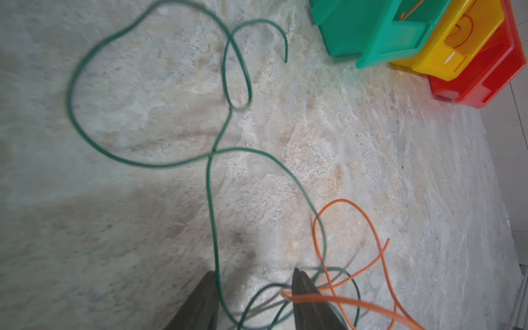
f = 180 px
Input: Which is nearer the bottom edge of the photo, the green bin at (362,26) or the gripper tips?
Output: The gripper tips are closer to the bottom edge than the green bin at (362,26).
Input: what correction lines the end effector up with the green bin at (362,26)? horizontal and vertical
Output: Roughly 3.1 in right and 4.6 in up.
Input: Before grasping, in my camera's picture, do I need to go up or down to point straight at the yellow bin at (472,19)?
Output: Direction: up.
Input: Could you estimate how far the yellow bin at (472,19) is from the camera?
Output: About 9.0 in.
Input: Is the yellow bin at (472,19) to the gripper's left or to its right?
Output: Right, judging by the image.
